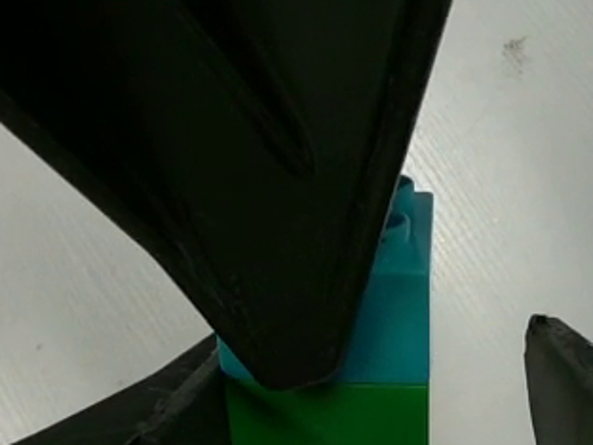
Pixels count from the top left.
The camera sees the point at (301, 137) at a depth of 8.6 cm.
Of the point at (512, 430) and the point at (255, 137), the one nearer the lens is the point at (255, 137).
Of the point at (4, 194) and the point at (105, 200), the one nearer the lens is the point at (105, 200).
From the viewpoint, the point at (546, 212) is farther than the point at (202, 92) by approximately 26.3 cm.
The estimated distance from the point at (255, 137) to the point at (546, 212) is 28.8 cm.
